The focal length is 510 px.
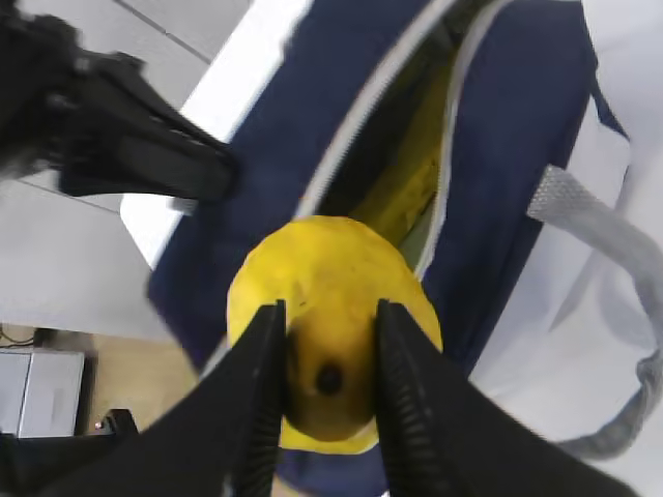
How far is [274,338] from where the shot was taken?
0.323ft

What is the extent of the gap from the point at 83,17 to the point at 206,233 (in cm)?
73.0

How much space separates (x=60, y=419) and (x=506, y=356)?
5.630 feet

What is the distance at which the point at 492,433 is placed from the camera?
69 millimetres

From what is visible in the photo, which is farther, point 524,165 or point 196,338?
point 196,338

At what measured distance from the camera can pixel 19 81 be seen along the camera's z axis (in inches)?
8.48

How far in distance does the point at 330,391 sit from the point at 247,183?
15.3 centimetres

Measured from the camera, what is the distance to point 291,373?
0.11m

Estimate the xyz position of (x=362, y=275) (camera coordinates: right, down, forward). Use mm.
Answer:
(8, 13, 143)

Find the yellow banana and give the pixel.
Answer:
(407,175)

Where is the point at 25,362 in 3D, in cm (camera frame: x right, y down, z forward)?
(-97.9, 42.4, 162.7)

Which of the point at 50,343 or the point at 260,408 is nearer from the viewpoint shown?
the point at 260,408

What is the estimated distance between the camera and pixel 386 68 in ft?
0.67

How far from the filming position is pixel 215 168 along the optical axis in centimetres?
24.4

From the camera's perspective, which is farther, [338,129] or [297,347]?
[338,129]

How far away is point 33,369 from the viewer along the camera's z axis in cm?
162.7

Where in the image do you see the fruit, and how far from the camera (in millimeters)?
[332, 260], 145 millimeters

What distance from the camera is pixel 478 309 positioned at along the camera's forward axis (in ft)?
0.66

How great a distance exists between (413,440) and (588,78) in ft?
0.61
